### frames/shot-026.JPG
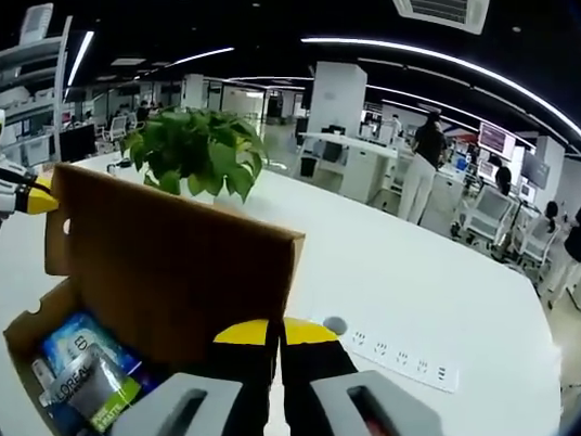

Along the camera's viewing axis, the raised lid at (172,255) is 11.9 centimetres out.
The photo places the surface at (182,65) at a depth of 475.6 centimetres.
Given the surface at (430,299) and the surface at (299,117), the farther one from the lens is the surface at (299,117).
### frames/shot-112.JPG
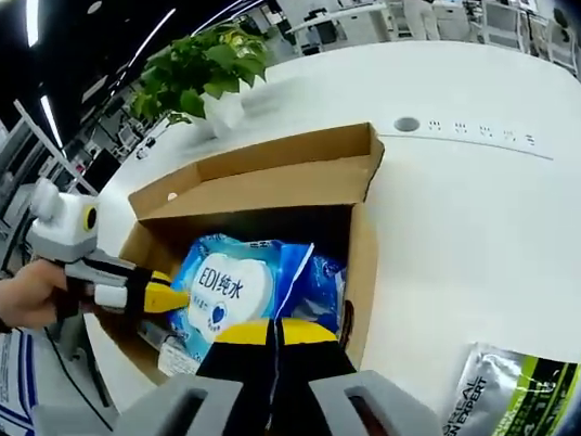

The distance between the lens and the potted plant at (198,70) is 39.4 centimetres.
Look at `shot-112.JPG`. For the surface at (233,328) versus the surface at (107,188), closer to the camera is the surface at (233,328).
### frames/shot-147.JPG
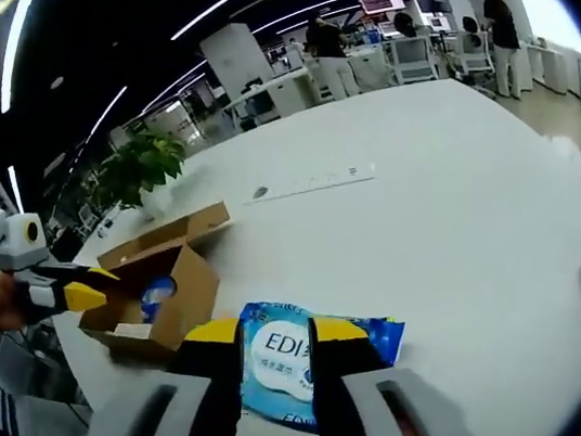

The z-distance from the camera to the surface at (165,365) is 25.4 centimetres.
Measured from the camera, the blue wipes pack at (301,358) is 17.9 centimetres away.
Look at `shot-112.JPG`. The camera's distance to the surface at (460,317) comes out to 13.6 centimetres.
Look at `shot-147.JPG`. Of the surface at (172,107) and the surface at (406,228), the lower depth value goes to the surface at (406,228).
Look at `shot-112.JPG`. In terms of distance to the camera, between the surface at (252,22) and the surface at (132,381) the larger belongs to the surface at (252,22).
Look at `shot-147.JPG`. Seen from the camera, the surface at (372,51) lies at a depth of 208.0 centimetres.
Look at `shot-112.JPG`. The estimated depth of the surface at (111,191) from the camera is 92.6 centimetres.
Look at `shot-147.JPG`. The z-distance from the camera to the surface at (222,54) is 426.6 centimetres.
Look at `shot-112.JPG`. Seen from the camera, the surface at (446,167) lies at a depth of 22.3 centimetres.
